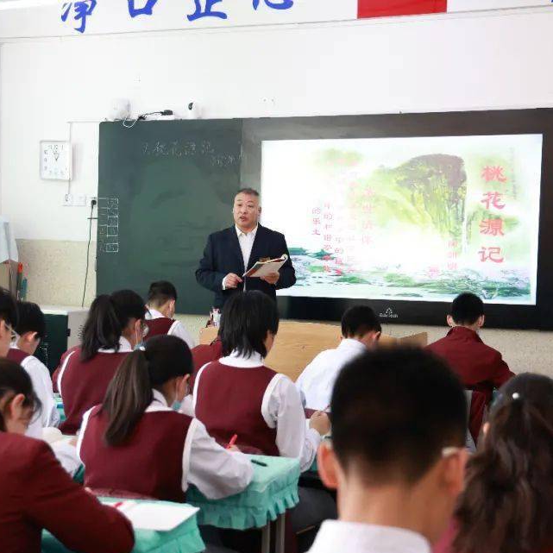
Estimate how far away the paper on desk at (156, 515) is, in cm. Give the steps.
Edges: (104, 503), (197, 509)
Real span: about 22.6 cm
Span in the image = sqrt((197 - 104)^2 + (509 - 503)^2) = 93 px
Focal length: about 870 px
Distance from the camera = focal length * real span / span in the image = 870 * 22.6 / 93 = 211.4 cm
